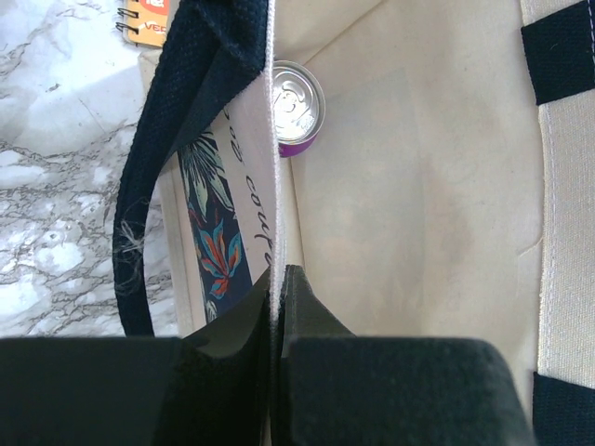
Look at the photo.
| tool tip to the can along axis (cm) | 13.7 |
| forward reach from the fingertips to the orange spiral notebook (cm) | 23.0 |
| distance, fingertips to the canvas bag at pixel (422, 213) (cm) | 14.0 |
